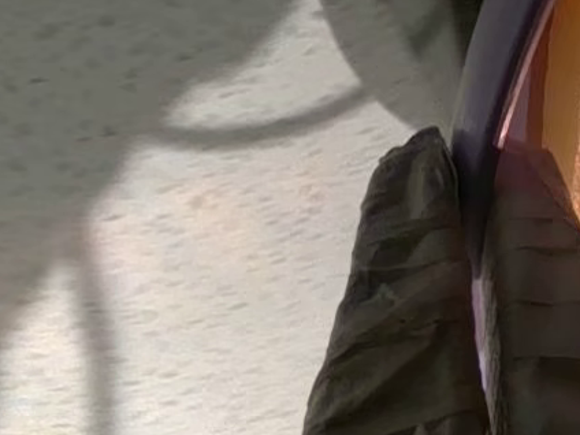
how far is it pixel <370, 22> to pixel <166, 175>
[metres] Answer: 0.065
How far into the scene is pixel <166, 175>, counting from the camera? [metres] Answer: 0.230
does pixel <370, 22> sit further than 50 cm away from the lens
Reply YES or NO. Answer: NO
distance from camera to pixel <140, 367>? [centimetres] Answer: 26.6
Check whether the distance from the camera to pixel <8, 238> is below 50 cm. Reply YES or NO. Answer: YES
